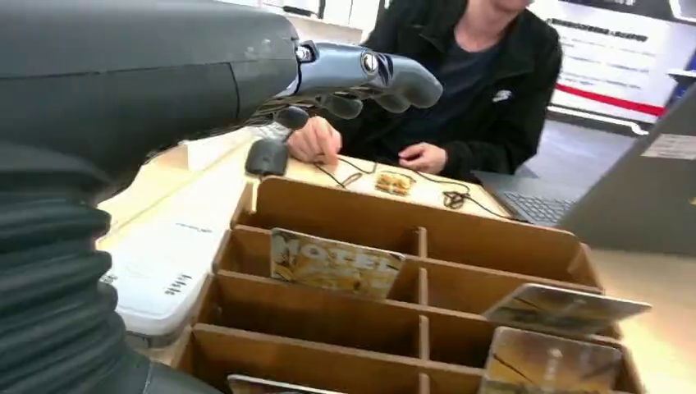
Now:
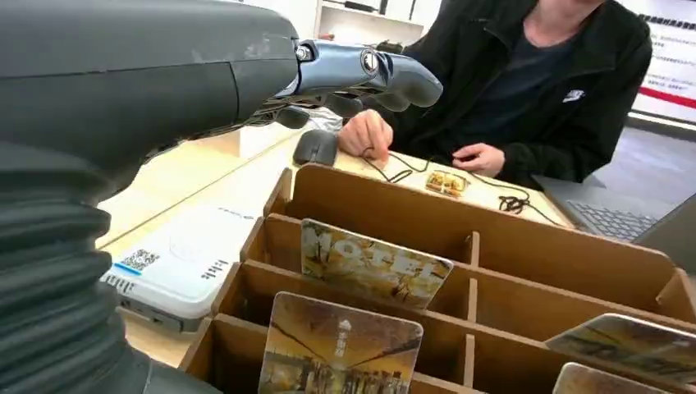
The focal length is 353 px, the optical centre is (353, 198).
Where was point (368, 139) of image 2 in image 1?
[317, 146]
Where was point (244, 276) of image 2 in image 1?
[219, 285]
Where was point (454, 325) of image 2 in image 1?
[409, 309]
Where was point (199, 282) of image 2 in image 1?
[163, 298]
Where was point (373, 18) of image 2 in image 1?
[312, 22]
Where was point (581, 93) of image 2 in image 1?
[508, 93]
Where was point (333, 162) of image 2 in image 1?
[285, 169]
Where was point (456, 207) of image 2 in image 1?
[405, 206]
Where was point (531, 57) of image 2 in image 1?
[463, 60]
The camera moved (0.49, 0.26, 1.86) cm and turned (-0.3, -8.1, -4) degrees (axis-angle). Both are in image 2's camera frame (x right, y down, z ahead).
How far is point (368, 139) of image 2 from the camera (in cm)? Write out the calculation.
Same point in image 1: (317, 146)
Lens distortion: small
Without the rotation = (317, 146) rotated by (0.3, 8.1, 4) degrees = (371, 144)
Shift in y = 144 - 139 = 5 px, too small to triangulate
Estimated depth: about 52.7 cm
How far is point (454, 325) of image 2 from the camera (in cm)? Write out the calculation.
Same point in image 1: (409, 309)
Lens distortion: small
Without the rotation = (409, 309) rotated by (0.3, 8.1, 4) degrees = (453, 316)
Shift in y = 316 - 325 = -9 px, too small to triangulate
Estimated depth: about 14.0 cm
